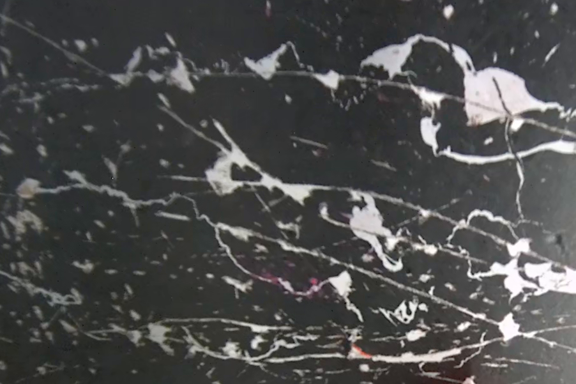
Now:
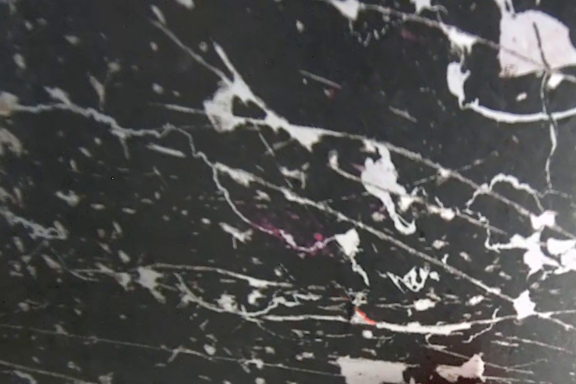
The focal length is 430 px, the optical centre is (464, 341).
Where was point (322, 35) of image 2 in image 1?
[307, 105]
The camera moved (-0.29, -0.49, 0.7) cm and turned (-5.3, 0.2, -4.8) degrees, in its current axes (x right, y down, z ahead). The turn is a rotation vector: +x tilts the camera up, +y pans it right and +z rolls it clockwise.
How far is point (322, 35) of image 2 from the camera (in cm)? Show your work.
In image 1: (307, 105)
Lens distortion: small, but non-square pixels can throw off triangulation
Depth by eye ~ 9.5 cm
